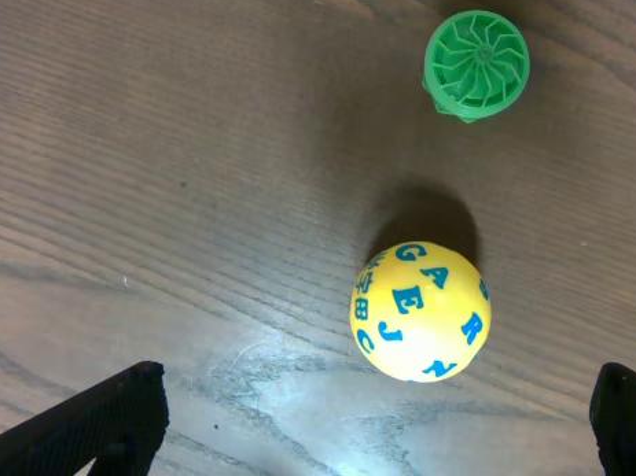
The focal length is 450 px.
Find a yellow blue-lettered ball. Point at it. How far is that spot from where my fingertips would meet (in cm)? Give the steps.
Where the fingertips would meet: pixel (368, 387), depth ≈ 9.5 cm
Yellow blue-lettered ball: pixel (419, 296), depth ≈ 18.4 cm
Forward = object depth − fingertip depth = 18.4 − 9.5 = 8.9 cm
Right of the fingertips ≈ 2.0 cm
Down from the fingertips ≈ -0.6 cm
Straight-line distance = √(forward² + right² + down²) = √(8.9² + 2.0² + (-0.6)²) = 9.1 cm
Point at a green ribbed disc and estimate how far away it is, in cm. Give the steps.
Position in the image: (477, 66)
Opposite edges: (424, 81), (526, 47)
Size in pixels = √((526 − 424)² + (81 − 47)²) = 108 px
True size ≈ 5.2 cm
Depth = focal length × true size / size in pixels = 450 × 5.2 / 108 = 21.7 cm
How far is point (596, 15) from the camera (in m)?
0.24
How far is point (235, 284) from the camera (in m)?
0.24
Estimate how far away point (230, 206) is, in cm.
24.2
